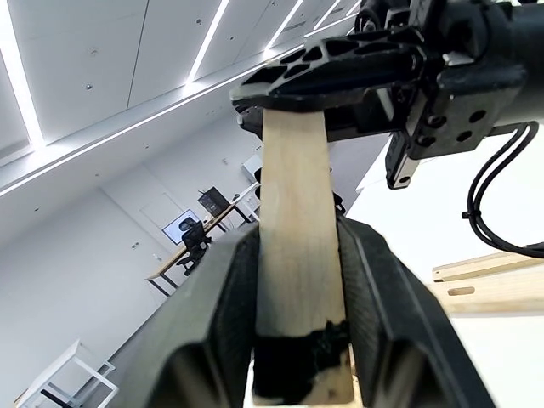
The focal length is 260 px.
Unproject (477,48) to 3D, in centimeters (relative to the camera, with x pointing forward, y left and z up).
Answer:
(10.6, -8.2, 7.0)

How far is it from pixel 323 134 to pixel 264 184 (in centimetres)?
3.1

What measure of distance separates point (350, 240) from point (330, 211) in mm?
17

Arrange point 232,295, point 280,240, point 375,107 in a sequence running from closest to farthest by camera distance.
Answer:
point 232,295 < point 280,240 < point 375,107

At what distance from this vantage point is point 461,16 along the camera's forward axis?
4.21 inches

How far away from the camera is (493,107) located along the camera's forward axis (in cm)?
11.2

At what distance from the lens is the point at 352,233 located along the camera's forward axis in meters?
0.075

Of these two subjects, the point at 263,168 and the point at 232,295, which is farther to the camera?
the point at 263,168

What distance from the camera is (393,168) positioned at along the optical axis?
147 mm

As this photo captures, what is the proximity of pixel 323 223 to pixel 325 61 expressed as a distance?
2.58 inches

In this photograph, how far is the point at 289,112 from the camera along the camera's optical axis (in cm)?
10.6

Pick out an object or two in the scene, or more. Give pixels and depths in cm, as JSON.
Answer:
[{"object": "leg", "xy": [292, 212], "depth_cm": 9.0}]

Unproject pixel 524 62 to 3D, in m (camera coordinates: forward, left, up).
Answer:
(0.107, -0.104, 0.066)

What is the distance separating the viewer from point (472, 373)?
0.045m

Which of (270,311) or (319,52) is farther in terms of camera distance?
(319,52)

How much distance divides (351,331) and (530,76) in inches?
5.31

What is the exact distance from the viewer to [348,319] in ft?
0.249

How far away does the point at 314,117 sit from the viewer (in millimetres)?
106
